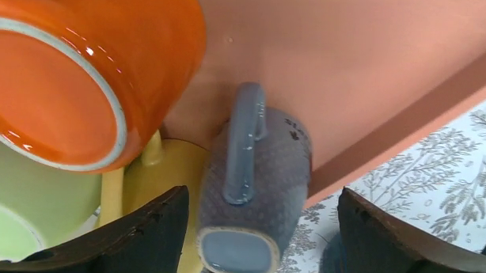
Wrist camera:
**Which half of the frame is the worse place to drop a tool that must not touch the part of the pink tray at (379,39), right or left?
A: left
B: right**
B

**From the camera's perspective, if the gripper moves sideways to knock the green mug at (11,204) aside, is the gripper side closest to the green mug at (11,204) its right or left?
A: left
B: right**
A

